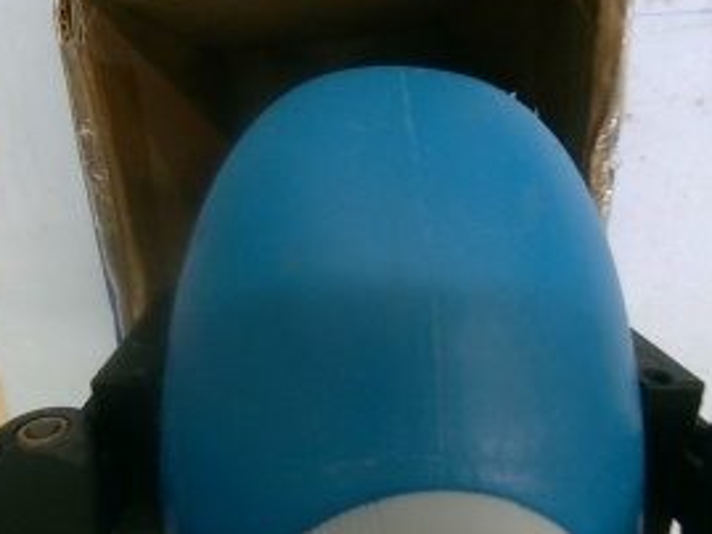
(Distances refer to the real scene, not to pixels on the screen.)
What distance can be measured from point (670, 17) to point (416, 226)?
0.255 meters

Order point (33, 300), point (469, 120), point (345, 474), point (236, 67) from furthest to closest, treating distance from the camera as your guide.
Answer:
point (33, 300) > point (236, 67) > point (469, 120) > point (345, 474)

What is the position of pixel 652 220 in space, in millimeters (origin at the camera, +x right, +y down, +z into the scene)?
(140, -22, 284)

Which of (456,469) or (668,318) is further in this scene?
(668,318)

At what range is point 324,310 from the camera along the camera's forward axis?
0.218 feet

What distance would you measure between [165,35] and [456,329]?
0.463ft

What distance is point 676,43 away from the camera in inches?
10.50

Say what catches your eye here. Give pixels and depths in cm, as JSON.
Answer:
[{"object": "blue bottle", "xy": [400, 323], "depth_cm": 6.6}]

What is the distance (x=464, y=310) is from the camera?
0.067 meters

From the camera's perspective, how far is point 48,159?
0.277 meters

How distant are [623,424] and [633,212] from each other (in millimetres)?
238

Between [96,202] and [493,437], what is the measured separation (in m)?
0.091

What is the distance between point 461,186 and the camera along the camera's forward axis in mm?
74

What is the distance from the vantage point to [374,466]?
0.060 metres

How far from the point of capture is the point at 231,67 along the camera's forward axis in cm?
25.7

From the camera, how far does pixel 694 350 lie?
0.300 m

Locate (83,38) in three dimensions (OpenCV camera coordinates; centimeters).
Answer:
(-5.2, -4.4, 10.7)

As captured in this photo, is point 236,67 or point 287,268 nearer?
point 287,268
